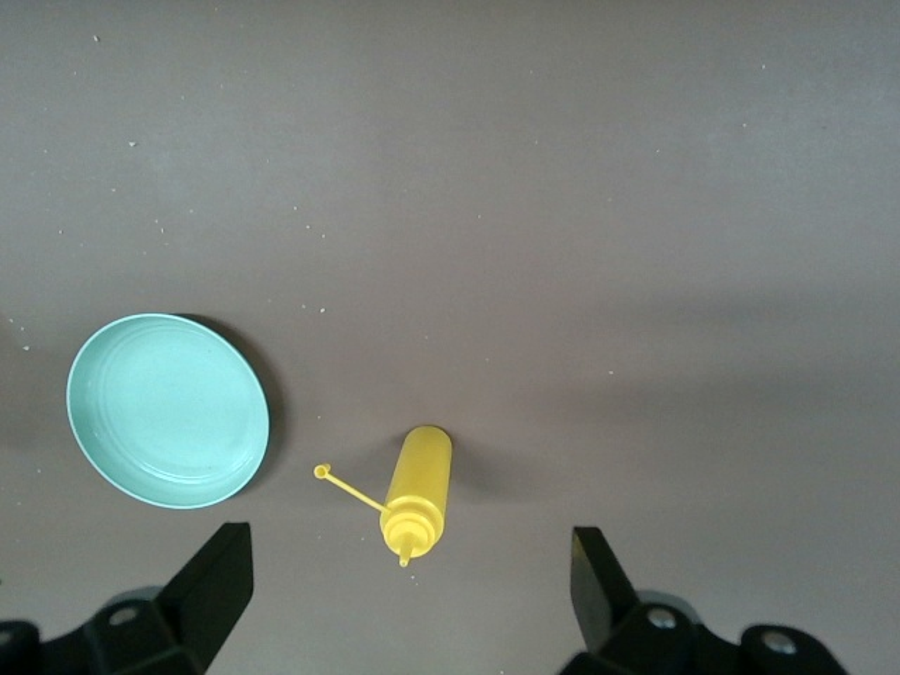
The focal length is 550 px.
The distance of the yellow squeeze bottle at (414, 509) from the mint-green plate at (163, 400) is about 30.3 cm.
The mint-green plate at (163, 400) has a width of 19.8 cm.
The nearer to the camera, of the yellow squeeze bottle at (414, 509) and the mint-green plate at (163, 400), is the yellow squeeze bottle.
